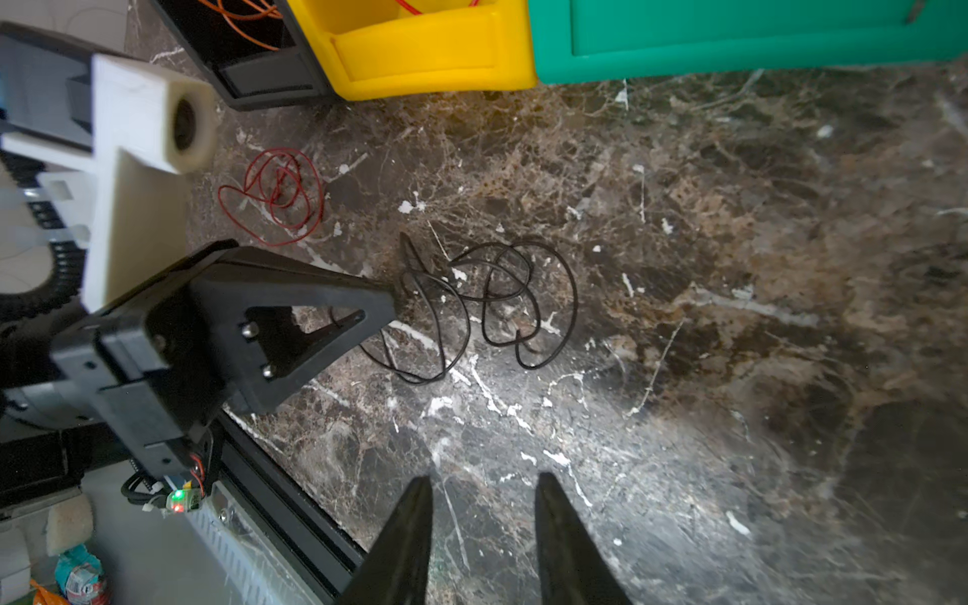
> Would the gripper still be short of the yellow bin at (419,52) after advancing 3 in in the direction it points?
yep
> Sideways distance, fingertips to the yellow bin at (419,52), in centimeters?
left: 2.8
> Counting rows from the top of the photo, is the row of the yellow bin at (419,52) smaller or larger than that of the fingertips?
smaller
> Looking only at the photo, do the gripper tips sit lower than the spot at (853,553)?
nope
